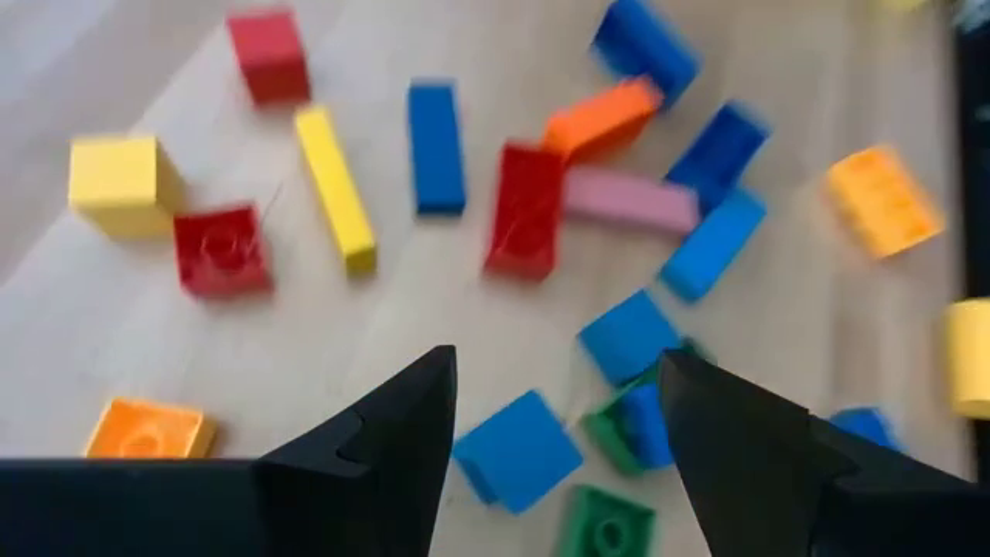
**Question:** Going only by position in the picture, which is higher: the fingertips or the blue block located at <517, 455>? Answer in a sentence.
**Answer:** The fingertips are higher in the picture.

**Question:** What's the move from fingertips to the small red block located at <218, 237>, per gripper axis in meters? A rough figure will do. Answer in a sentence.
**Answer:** The hand-frame displacement from the fingertips to the small red block located at <218, 237> is 0.13 m to the left, 0.00 m up and 0.10 m forward.

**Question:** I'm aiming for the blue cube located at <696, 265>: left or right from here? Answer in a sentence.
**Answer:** In the photo, the blue cube located at <696, 265> is found to the right of the gripper.

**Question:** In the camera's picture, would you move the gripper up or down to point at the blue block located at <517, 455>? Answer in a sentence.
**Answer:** Pointing the TCP at the blue block located at <517, 455> means moving it in the image down.

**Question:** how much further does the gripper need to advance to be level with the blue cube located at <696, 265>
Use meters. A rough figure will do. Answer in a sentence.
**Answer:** Ignoring sideways offset, the blue cube located at <696, 265> is ahead of the fingertips along the gripper's axis by 0.15 m.

